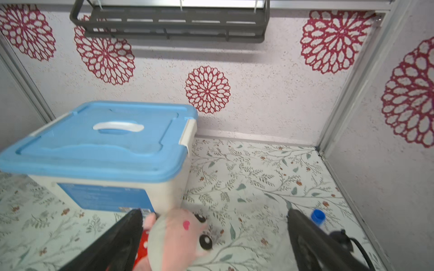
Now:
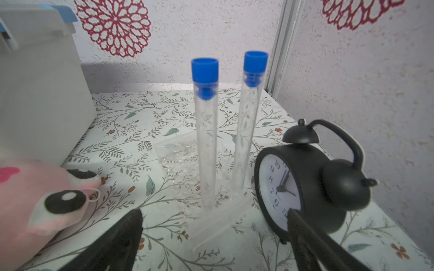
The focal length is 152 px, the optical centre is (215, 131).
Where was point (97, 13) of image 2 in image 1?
[197, 88]
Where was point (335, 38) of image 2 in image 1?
[391, 139]
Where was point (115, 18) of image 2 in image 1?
[207, 91]
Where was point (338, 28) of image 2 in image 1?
[394, 132]
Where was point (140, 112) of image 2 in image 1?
[217, 162]
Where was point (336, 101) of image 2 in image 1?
[385, 192]
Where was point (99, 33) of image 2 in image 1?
[194, 98]
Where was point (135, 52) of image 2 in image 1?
[214, 111]
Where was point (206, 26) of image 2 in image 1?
[271, 98]
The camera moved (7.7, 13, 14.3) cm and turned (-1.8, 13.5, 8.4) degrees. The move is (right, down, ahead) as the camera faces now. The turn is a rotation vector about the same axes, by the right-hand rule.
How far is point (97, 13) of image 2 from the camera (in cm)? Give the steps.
In image 1: (197, 88)
Lens distortion: small, but non-square pixels can throw off triangulation
Depth ≈ 37.9 cm
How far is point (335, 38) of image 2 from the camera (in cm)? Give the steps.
In image 1: (391, 139)
Lens distortion: small, but non-square pixels can throw off triangulation
Depth ≈ 31.3 cm
